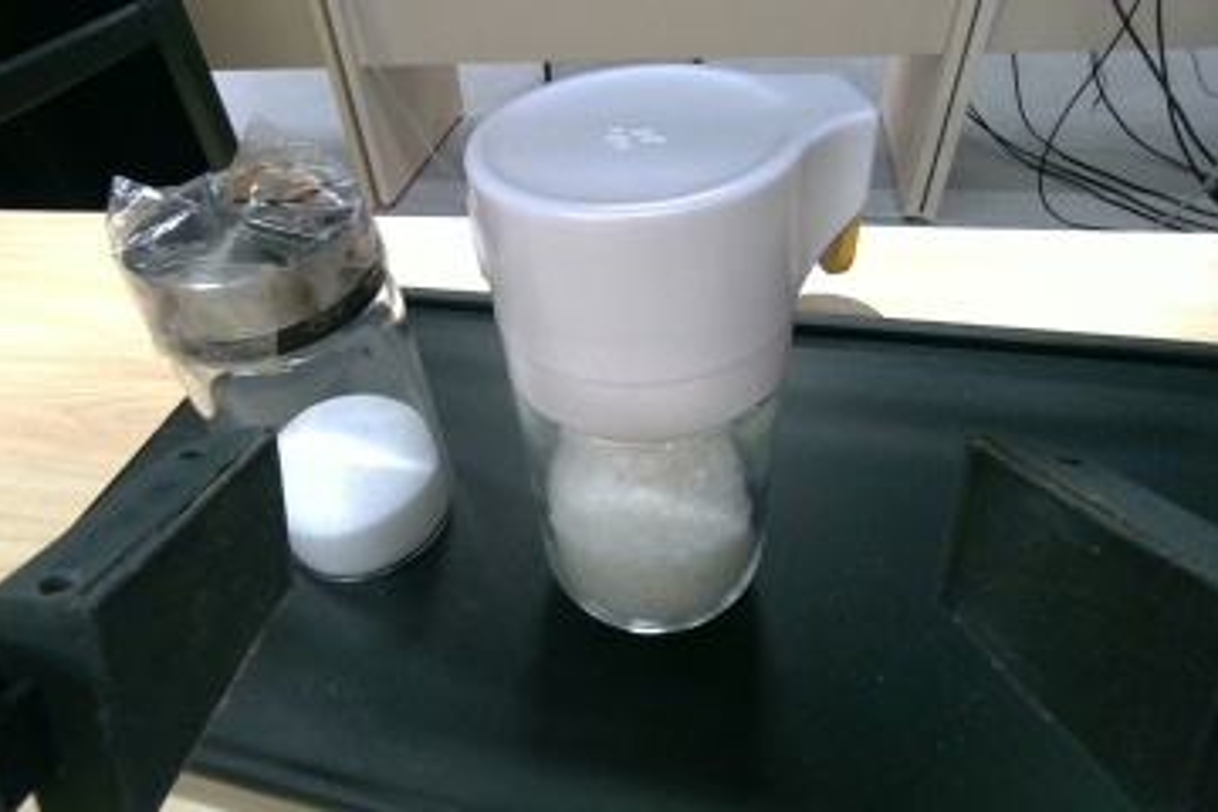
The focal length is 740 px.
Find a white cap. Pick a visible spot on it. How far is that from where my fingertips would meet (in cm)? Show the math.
Where the fingertips would meet: pixel (601, 449), depth ~ 11.2 cm
White cap: pixel (671, 177), depth ~ 11.3 cm
Forward = object depth - fingertip depth = 11.3 - 11.2 = 0.1 cm
Right of the fingertips ~ 1.1 cm
Down from the fingertips ~ -4.2 cm
Straight-line distance = sqrt(forward**2 + right**2 + down**2) = sqrt(0.1**2 + 1.1**2 + (-4.2)**2) = 4.3 cm
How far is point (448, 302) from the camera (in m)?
0.315
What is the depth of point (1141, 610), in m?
0.067
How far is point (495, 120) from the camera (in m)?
0.137
